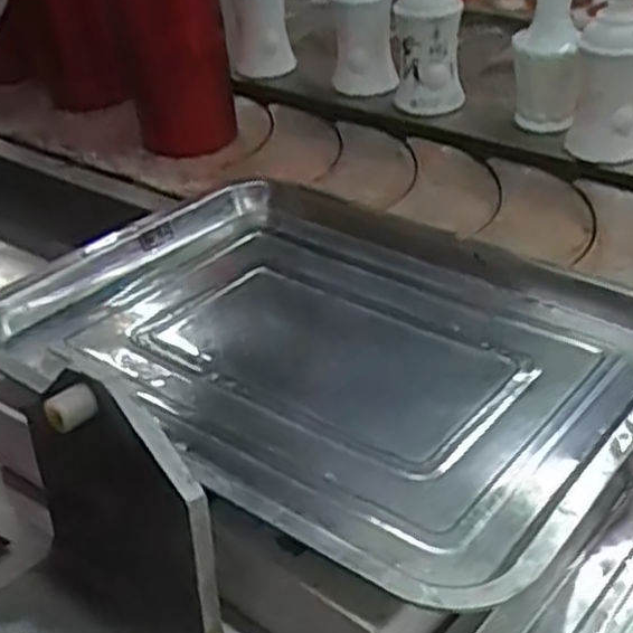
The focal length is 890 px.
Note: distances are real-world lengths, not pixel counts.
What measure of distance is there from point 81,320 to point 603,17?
1.373ft

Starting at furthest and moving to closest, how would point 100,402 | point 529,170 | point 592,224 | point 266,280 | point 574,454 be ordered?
1. point 529,170
2. point 592,224
3. point 266,280
4. point 574,454
5. point 100,402

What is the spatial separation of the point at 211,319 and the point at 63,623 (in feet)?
0.666

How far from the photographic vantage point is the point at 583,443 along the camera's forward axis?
41.6 centimetres

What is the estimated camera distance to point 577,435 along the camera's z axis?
1.380 ft

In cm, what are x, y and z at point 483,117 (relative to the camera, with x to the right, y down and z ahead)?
(15.1, -17.9, 81.1)

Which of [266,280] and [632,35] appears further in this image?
[632,35]

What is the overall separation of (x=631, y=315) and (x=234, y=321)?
0.231m

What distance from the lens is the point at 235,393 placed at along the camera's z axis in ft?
1.552

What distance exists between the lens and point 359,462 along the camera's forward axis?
0.418m

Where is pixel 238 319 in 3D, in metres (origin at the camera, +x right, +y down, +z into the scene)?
(-0.046, 0.002, 0.543)

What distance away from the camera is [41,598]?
15.91 inches

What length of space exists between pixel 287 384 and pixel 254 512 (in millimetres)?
122

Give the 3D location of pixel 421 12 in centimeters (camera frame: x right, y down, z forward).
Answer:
(8.6, -24.8, 74.3)

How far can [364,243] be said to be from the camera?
1.951 feet

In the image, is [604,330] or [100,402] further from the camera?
[604,330]

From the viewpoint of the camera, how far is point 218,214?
61.7 cm

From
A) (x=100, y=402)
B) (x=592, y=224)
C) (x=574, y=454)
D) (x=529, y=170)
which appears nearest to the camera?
(x=100, y=402)

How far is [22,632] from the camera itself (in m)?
0.389

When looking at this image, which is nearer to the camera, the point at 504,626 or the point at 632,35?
the point at 504,626

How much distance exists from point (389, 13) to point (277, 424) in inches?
19.64

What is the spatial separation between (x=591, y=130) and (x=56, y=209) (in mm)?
462

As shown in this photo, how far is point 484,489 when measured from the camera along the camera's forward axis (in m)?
0.396
